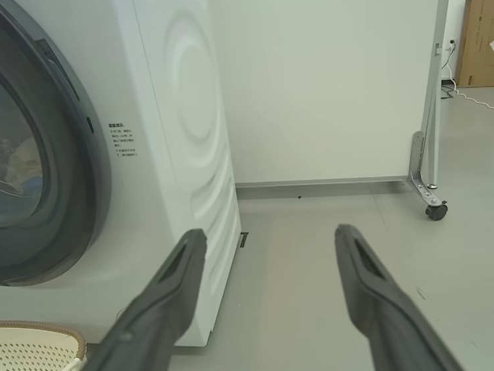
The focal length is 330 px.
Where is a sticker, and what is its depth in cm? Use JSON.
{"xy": [121, 134], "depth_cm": 42.6}
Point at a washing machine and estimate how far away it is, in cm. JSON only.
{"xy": [48, 220], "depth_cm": 48.5}
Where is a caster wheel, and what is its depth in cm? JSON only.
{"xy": [436, 212], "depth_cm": 99.8}
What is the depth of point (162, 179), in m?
0.47
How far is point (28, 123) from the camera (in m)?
0.42
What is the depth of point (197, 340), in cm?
61.6
